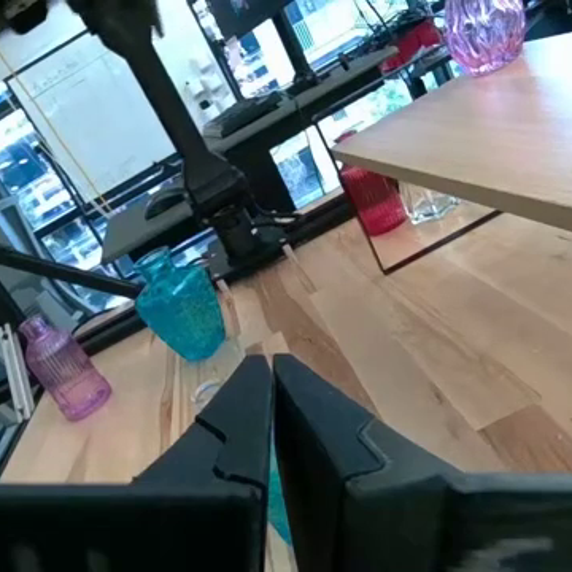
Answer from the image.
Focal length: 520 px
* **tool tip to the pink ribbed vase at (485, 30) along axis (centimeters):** 36.3
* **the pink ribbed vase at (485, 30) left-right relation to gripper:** right
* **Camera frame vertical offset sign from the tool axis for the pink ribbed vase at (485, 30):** up
